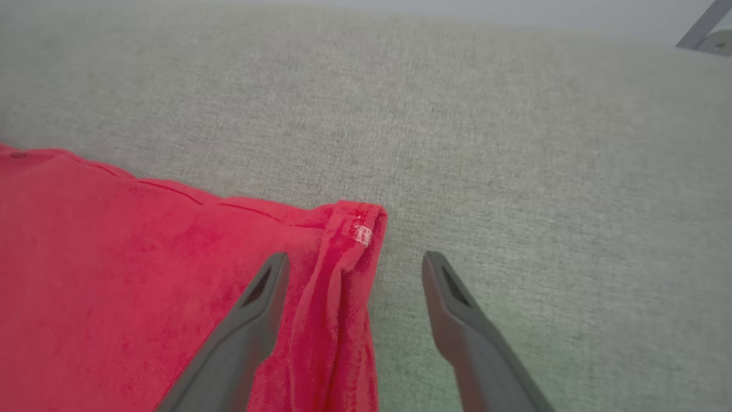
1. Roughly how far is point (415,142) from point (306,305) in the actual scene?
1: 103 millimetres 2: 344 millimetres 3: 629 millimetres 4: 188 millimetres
1
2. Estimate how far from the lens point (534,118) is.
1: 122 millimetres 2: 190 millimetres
2
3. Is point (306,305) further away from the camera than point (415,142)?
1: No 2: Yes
1
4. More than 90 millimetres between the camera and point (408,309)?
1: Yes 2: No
1
